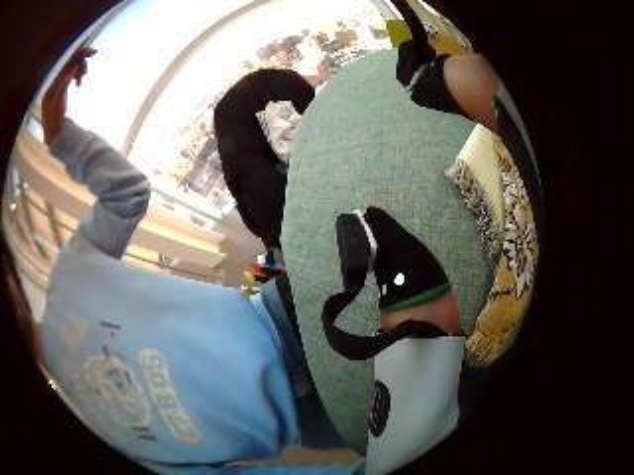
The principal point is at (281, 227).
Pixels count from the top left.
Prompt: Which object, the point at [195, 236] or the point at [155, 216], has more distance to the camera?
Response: The point at [195, 236].

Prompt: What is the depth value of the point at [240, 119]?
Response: 46.3 cm.

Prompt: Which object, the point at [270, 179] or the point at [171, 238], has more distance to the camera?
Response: The point at [171, 238].

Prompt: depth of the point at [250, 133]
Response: 47.7 cm.

